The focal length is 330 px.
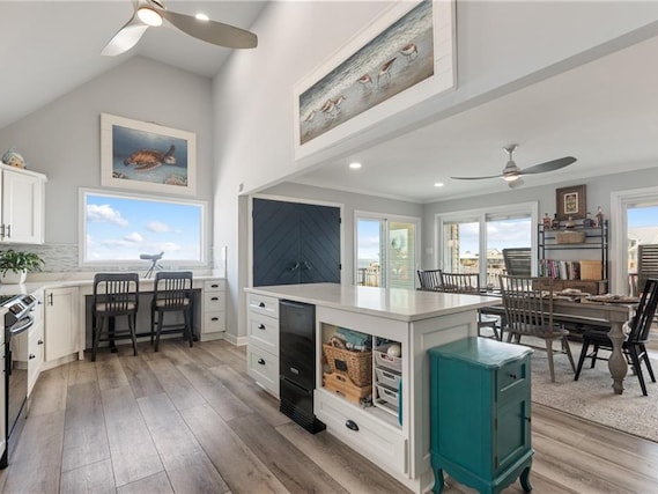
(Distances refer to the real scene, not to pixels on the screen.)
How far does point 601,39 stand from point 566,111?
6.39 feet

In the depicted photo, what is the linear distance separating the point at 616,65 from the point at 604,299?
1984mm

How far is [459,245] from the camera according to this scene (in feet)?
22.8

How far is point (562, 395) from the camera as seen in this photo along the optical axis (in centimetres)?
282

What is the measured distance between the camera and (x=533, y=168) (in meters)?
3.66

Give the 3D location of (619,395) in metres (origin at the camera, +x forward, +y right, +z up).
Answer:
(2.83, 2.41, -1.23)

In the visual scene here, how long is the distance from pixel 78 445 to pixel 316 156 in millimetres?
2678

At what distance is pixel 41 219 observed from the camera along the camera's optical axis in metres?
3.83

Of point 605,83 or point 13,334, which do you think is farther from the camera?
point 605,83

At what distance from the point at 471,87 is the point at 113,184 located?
15.2 ft

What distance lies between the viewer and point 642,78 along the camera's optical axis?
7.99 ft

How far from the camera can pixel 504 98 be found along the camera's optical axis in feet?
8.87

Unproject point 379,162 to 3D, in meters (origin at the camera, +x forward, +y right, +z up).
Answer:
(4.48, 0.67, 1.13)

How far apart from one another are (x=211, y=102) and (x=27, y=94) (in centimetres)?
239

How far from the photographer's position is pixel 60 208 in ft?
13.7

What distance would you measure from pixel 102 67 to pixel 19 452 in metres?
4.36

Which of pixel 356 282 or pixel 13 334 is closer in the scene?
pixel 13 334

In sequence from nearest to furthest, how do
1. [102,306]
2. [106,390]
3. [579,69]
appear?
[579,69]
[106,390]
[102,306]

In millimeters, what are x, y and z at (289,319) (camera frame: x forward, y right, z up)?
(2492, -296, -545)

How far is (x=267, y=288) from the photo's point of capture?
2.90 m

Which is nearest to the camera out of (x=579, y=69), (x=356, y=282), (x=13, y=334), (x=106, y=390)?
(x=13, y=334)

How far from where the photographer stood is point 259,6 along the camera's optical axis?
4.07 metres

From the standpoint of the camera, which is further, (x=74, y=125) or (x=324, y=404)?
(x=74, y=125)
